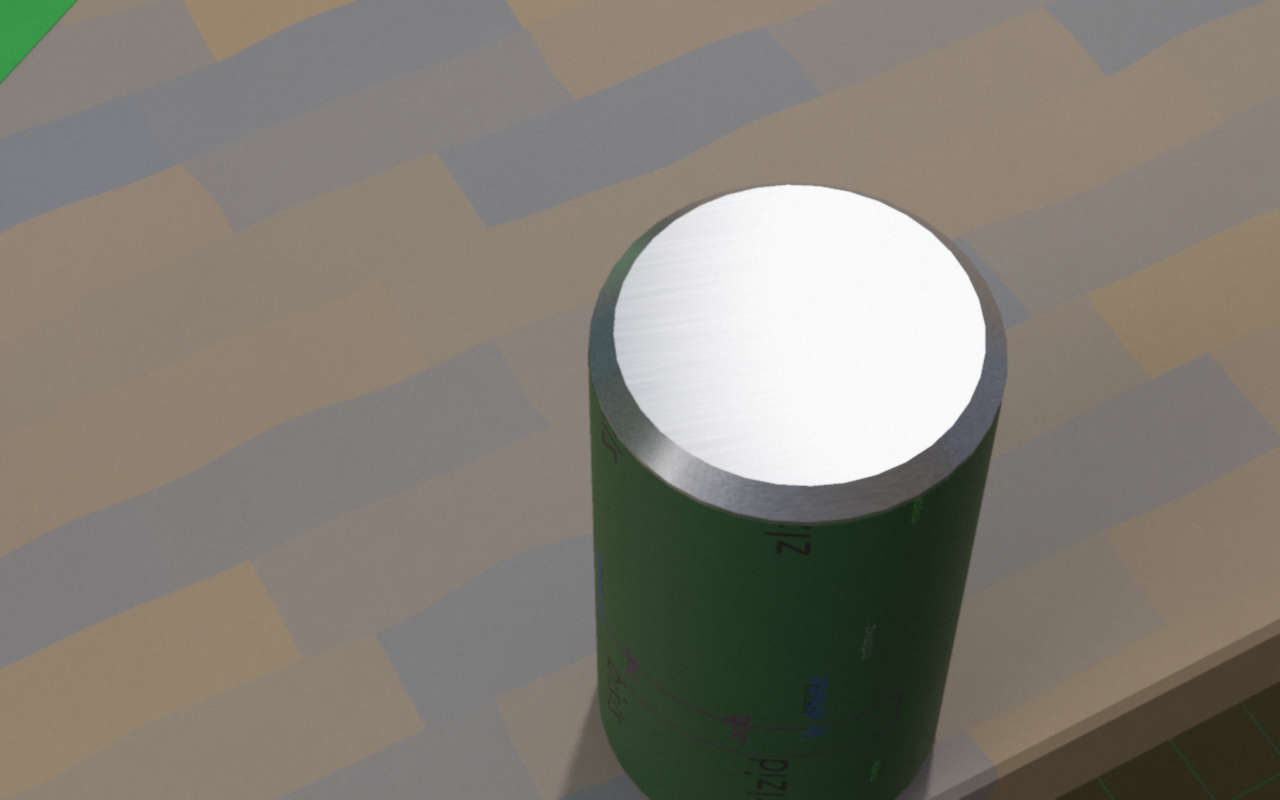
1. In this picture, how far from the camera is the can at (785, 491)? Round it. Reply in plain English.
The can at (785, 491) appears at a camera distance of 39 centimetres.
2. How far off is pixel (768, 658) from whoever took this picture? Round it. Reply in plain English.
Measured from the camera, pixel (768, 658) is 43 centimetres away.
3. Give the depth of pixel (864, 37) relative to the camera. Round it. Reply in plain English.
Looking through the camera, pixel (864, 37) is about 61 centimetres away.
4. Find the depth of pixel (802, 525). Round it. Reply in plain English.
The distance between the lens and pixel (802, 525) is 39 centimetres.
